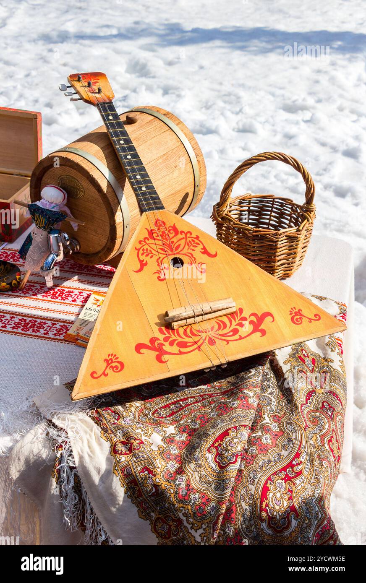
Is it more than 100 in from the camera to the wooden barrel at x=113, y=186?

No.

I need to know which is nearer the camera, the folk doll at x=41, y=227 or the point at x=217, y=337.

The point at x=217, y=337.

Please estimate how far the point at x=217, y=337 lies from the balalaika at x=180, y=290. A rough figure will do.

Roughly 12 cm.

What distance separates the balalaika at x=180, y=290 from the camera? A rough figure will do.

Roughly 151 cm.

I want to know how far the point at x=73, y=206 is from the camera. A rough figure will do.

Roughly 175 cm.

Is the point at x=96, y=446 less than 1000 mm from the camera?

No.

